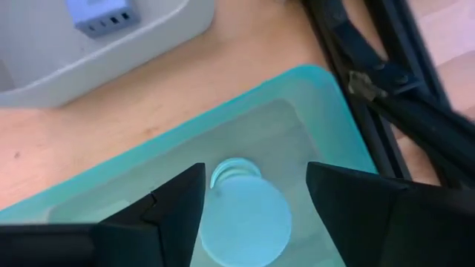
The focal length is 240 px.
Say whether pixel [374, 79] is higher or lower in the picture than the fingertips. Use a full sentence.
In the picture, pixel [374, 79] appears higher than the fingertips.
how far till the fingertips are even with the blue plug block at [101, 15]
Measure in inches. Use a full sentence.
The gripper's remaining advance to be level with the blue plug block at [101, 15] is 4.0 in.
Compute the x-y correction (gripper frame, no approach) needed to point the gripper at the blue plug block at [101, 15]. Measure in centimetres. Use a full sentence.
Aligning the claw with the blue plug block at [101, 15] in the gripper's frame takes 11.2 cm to the left and 7.5 cm up.
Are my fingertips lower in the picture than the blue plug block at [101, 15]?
Yes.
